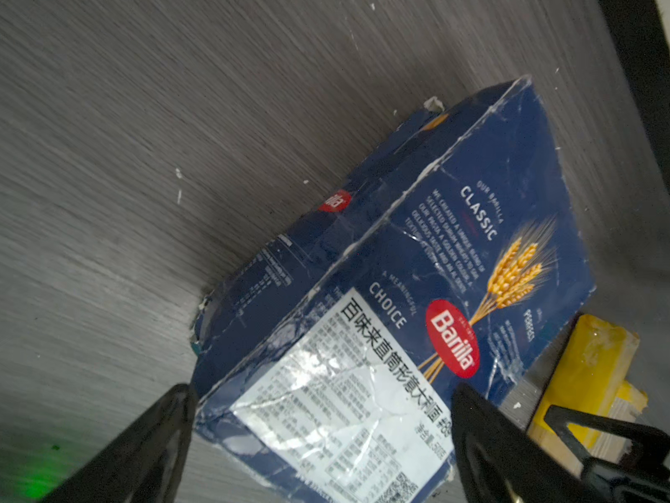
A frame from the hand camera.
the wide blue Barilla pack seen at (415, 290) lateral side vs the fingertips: right
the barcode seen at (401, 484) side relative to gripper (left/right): right
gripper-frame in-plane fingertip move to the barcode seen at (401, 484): right by 1.5 in and down by 2.5 in
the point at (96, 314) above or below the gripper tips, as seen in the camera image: above
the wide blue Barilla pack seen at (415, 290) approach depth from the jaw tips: 1.4 in
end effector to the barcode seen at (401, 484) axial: 0.2 in
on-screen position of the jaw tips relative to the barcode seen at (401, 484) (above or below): above
